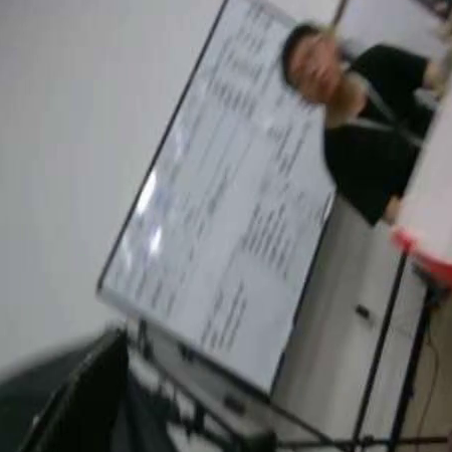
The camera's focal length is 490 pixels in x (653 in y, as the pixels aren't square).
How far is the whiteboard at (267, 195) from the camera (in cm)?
233.2
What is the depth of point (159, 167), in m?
2.341
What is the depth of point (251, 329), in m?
2.334
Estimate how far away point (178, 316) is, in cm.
225.8
